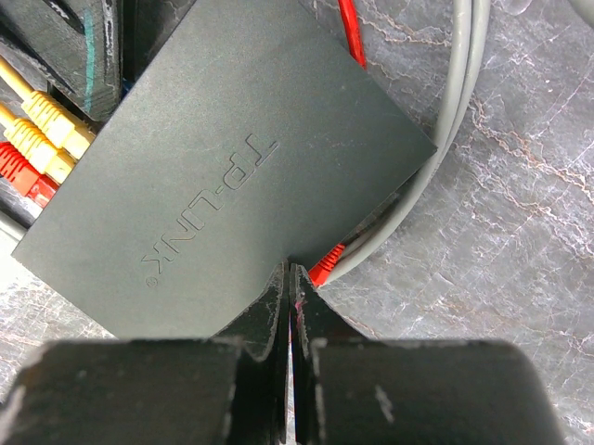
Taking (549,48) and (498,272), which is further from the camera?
(498,272)

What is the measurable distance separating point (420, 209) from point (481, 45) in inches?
2.94

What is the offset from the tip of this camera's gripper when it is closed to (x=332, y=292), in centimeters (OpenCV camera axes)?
(2.2, 1.6, 4.4)

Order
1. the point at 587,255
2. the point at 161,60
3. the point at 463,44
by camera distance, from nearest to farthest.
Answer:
the point at 161,60, the point at 463,44, the point at 587,255

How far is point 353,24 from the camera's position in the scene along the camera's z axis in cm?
14.7

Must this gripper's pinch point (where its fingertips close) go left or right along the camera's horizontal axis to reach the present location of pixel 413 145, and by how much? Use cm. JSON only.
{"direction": "right", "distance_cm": 4.6}

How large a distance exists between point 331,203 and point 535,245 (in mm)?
113

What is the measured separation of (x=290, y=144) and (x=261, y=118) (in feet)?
0.05

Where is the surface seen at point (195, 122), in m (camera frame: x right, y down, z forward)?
(-0.037, -0.038, 0.136)

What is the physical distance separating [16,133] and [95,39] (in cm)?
6.3

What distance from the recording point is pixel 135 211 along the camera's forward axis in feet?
0.48

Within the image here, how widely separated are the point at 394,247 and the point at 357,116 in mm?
77

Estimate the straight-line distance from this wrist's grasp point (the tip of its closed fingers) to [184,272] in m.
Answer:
0.05

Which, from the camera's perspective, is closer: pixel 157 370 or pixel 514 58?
pixel 157 370

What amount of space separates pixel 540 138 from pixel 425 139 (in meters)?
0.07

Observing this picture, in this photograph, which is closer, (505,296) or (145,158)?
(145,158)

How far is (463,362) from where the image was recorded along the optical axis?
3.3 cm

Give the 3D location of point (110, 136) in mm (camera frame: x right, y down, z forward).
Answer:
(-71, -33, 139)

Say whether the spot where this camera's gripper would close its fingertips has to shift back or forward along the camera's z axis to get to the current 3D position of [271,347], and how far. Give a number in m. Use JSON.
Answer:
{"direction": "back", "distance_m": 0.078}

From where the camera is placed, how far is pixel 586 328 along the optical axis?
0.634ft

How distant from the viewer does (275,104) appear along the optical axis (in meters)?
0.13

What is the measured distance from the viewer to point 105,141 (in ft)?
0.46

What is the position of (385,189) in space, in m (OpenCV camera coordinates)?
(0.035, -0.013, 0.140)

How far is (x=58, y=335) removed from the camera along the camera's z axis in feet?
0.69

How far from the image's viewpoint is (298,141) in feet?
0.45

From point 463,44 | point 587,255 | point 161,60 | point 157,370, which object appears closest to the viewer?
point 157,370

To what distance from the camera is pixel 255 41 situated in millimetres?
127
